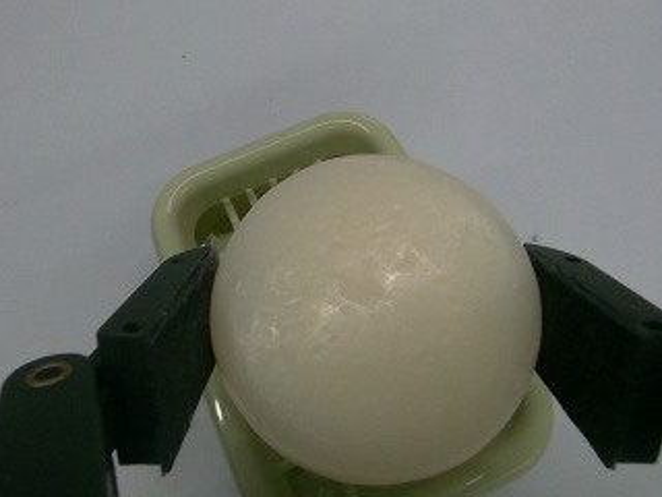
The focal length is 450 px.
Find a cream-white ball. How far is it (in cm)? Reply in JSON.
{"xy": [377, 319], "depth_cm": 7.4}
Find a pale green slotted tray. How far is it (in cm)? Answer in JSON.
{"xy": [195, 203], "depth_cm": 14.8}
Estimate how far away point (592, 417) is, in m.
0.08
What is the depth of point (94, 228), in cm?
17.7
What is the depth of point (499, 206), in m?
0.17
